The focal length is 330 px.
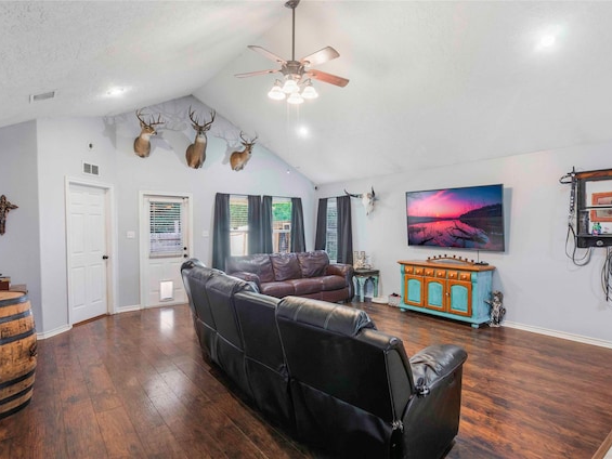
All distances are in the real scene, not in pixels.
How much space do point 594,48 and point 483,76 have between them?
2.97 feet

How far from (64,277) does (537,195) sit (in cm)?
629

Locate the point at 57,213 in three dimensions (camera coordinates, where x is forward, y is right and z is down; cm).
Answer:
(442, -321, -20)

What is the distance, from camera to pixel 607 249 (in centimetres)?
369

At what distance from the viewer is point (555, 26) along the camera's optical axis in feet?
9.16

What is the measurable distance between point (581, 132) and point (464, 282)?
7.27 ft

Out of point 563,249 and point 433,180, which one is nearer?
point 563,249

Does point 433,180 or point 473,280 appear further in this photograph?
point 433,180

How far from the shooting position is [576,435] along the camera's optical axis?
2.15 metres

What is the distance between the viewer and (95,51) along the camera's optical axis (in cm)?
286

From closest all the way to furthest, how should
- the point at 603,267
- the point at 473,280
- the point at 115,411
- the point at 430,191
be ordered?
the point at 115,411 → the point at 603,267 → the point at 473,280 → the point at 430,191

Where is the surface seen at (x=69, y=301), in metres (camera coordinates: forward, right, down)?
(4.59, -3.18, 0.97)

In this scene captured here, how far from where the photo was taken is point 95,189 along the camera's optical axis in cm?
517

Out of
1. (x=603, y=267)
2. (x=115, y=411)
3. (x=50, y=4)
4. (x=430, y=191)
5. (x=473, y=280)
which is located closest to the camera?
(x=50, y=4)

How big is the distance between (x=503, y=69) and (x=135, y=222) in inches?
220

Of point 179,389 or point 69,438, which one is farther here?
point 179,389

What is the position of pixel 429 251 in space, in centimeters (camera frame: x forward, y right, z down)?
(550, 206, 37)

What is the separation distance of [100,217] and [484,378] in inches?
217

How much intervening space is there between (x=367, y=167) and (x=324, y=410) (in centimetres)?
495

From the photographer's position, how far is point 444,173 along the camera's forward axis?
17.3 feet

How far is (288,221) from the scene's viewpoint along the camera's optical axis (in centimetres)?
754

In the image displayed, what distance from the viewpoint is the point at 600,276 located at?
3733 millimetres

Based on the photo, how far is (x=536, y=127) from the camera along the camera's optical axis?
12.8 ft
